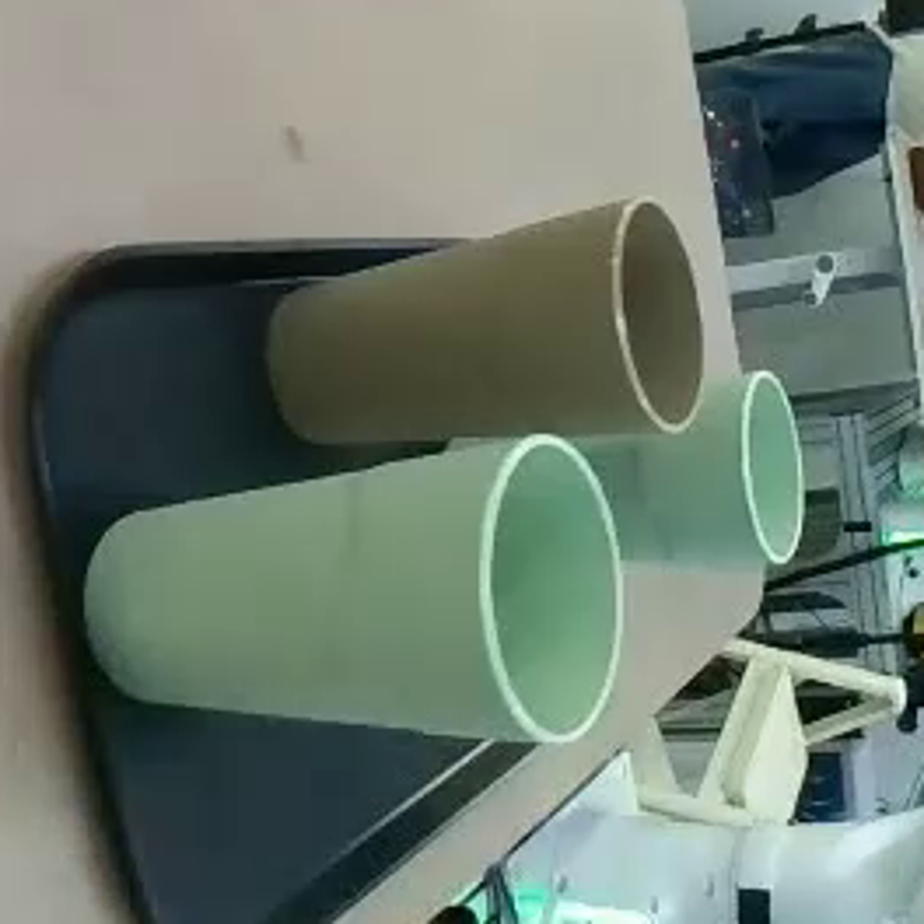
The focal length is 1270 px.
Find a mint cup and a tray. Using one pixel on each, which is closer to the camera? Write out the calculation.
Mint cup: at (432, 593), depth ≈ 30.9 cm
Tray: at (246, 820), depth ≈ 44.6 cm
Compare the depths: 30.9 < 44.6
Answer: mint cup
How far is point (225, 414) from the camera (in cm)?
45.4
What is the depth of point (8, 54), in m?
0.35
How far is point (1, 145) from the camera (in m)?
0.35
